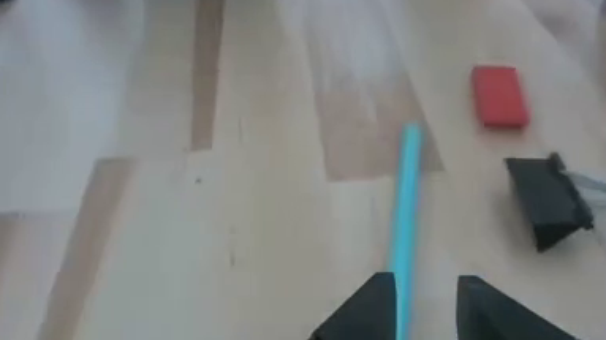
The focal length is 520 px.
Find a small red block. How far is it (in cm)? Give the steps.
Pixel: (500, 108)
Endpoints: (475, 97), (522, 97)
Apparent size = 522 − 475 = 47 px
True size ≈ 2.1 cm
Depth = focal length × true size ÷ apparent size = 520 × 2.1 ÷ 47 = 23.2 cm
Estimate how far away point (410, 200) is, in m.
0.183
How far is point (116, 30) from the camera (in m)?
0.271
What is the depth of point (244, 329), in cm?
14.6
